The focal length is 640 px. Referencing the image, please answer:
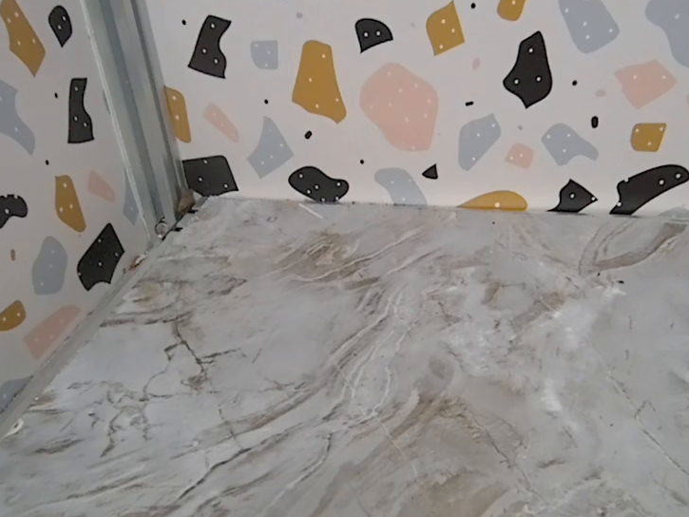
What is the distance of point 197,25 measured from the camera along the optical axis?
49.7 cm

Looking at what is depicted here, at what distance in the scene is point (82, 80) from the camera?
475mm

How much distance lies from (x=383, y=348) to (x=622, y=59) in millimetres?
252

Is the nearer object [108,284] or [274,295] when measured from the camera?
[274,295]

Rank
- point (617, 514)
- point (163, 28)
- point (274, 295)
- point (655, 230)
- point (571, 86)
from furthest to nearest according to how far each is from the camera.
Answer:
point (163, 28) → point (571, 86) → point (655, 230) → point (274, 295) → point (617, 514)

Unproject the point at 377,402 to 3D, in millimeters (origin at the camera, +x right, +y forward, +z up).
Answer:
(16, 305, -67)

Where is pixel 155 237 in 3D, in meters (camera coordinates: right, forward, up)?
(-0.158, 0.549, 0.012)

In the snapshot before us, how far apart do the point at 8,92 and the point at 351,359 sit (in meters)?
0.263

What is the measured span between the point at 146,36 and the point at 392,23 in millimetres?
181

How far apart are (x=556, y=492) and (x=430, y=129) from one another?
29.9cm

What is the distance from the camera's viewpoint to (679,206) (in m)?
0.473

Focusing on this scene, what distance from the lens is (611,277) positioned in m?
0.382

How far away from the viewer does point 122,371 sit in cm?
34.0

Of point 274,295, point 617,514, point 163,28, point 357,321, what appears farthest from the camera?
point 163,28

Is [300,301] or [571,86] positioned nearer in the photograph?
[300,301]

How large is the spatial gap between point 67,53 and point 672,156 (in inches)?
16.57

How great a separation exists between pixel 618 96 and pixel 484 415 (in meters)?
0.262

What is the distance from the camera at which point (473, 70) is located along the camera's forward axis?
0.466m

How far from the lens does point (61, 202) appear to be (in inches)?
17.82

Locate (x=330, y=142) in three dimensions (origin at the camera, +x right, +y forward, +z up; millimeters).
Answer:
(-11, 515, 79)

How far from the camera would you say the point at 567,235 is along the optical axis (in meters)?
0.426

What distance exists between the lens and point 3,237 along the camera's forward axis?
403mm

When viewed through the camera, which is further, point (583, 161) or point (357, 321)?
point (583, 161)
